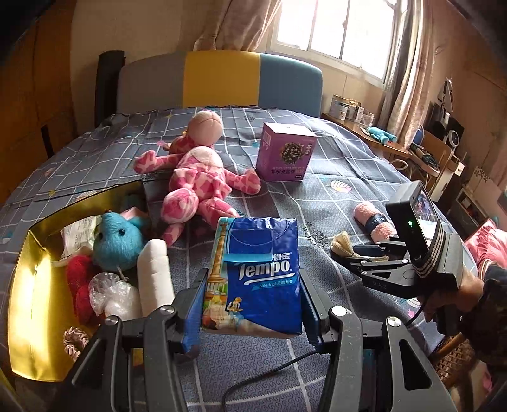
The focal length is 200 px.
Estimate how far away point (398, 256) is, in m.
0.22
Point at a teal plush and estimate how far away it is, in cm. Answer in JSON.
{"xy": [118, 245], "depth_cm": 18.3}
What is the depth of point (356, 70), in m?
1.00
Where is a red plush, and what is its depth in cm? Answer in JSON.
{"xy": [88, 269], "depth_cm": 17.9}
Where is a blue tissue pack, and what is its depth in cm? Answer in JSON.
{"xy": [252, 296], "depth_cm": 9.1}
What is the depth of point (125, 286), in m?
0.17
